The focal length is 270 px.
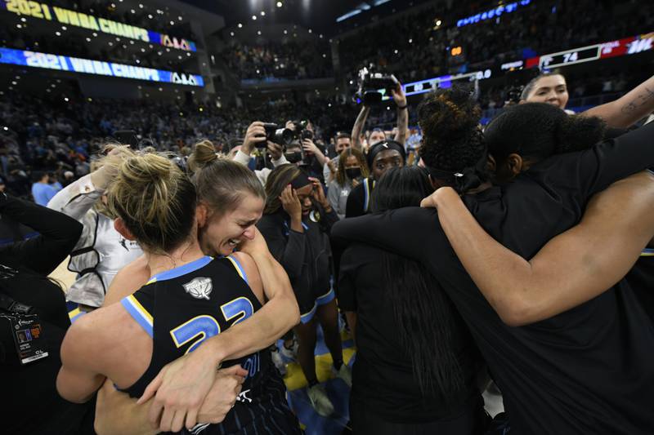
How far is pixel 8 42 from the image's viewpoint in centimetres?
1391

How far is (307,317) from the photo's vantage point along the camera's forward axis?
207 cm

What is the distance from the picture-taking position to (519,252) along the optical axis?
863 millimetres

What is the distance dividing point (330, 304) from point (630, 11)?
2167 centimetres

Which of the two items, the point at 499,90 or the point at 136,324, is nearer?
the point at 136,324

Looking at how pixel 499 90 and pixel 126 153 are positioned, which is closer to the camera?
pixel 126 153

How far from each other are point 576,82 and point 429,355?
20.0 metres

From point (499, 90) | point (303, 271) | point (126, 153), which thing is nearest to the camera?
point (126, 153)

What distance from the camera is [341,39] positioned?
28.5m

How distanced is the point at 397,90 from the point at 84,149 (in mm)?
15396

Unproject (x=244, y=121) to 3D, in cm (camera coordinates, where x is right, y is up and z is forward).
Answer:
(-756, 887, 2477)

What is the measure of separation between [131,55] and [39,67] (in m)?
7.29

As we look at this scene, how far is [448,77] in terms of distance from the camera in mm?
18672

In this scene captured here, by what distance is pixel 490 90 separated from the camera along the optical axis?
17.6 meters

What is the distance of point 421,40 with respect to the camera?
22.4 m

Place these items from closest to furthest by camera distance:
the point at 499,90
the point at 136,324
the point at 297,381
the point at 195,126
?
the point at 136,324 < the point at 297,381 < the point at 499,90 < the point at 195,126

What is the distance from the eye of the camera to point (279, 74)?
26.5m

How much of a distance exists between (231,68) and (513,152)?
98.1 ft

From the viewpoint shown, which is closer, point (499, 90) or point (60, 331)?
point (60, 331)

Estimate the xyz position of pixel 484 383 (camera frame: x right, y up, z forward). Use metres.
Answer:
(0.88, -0.93, 1.50)

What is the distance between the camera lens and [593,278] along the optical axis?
773 millimetres

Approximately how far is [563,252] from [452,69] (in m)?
21.9

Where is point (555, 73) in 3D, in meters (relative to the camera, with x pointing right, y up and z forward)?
(1.92, 1.21, 2.26)
